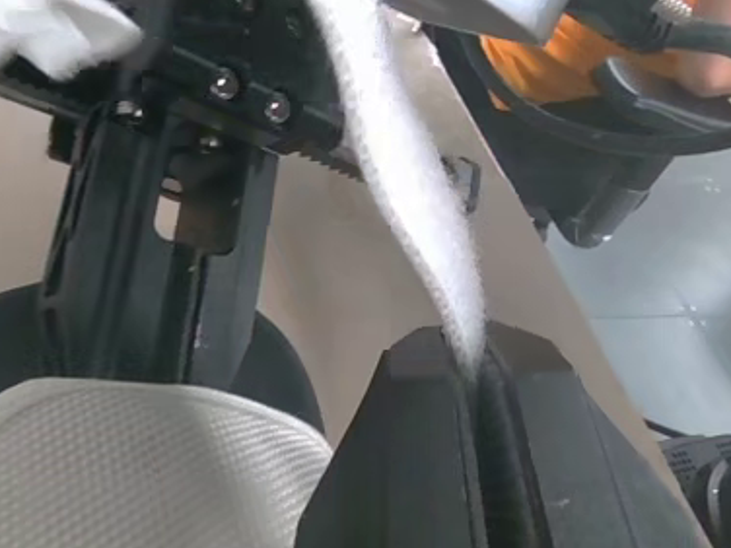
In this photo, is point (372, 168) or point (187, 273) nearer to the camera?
point (372, 168)

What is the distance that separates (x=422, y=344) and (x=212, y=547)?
0.122 ft

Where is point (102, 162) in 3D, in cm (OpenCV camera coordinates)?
(-4.3, -1.8, 12.8)

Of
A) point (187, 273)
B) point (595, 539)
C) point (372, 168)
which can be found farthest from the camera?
point (187, 273)

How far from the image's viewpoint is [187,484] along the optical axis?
10.0 cm

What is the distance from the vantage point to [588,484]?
63mm

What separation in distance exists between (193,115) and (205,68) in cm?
1.0

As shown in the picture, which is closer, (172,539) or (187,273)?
(172,539)

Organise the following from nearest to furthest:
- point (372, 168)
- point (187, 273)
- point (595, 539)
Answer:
point (595, 539) < point (372, 168) < point (187, 273)

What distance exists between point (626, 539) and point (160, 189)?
0.099 m

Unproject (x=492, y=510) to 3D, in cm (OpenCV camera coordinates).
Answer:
(1.2, 2.1, 6.8)

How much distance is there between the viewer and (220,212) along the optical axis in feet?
0.464

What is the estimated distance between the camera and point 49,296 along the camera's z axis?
0.129 meters

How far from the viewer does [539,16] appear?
0.096m

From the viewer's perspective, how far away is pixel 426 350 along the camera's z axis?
82 mm

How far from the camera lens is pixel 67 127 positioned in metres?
0.143

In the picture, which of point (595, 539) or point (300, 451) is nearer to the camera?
point (595, 539)

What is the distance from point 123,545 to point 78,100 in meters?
0.075

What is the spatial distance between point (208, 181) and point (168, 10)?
38 millimetres

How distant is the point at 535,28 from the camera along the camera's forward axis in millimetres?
96

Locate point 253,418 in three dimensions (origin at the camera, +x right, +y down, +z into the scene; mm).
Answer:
(-16, 22, 114)

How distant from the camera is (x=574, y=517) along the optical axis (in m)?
0.060
